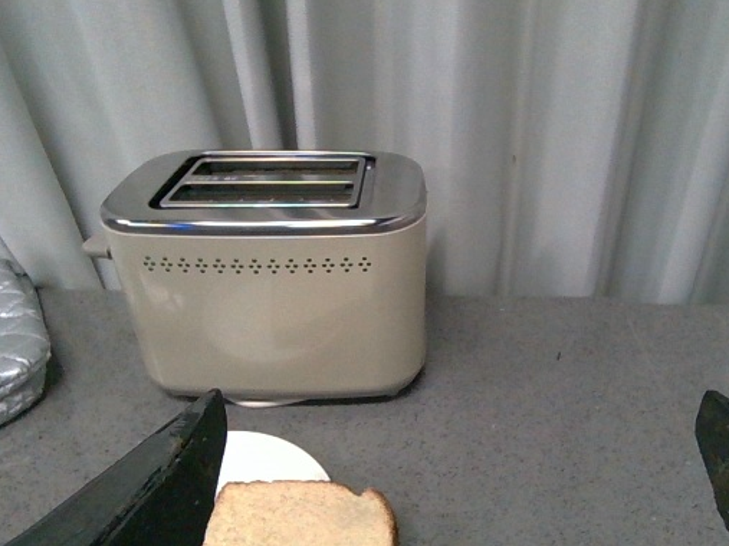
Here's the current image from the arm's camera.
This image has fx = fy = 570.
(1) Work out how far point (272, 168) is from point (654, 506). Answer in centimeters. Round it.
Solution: 41 cm.
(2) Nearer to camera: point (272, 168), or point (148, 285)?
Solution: Point (148, 285).
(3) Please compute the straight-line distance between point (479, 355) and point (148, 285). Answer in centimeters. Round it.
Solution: 31 cm.
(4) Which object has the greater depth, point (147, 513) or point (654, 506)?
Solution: Point (654, 506).
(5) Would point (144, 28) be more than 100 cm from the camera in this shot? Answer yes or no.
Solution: No.
